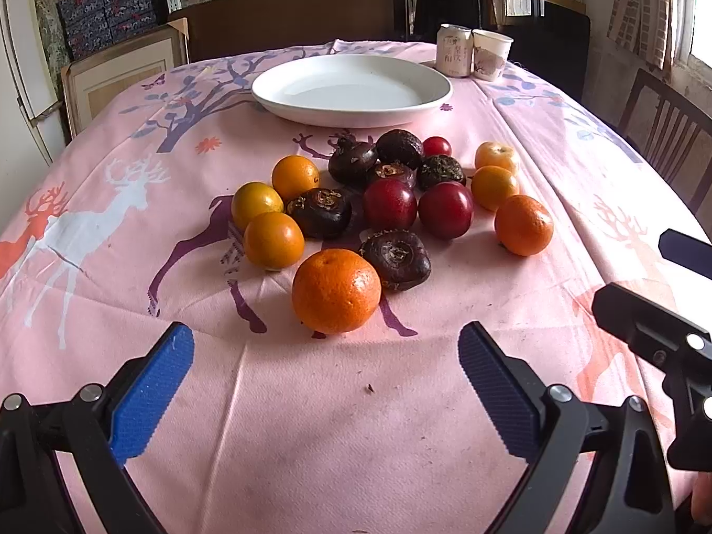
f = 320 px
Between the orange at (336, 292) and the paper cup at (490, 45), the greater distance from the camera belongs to the paper cup.
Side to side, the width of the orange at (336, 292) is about five centimetres.
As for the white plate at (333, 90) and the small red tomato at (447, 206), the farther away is the white plate.
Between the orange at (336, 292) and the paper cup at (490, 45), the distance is fifty-one centimetres.
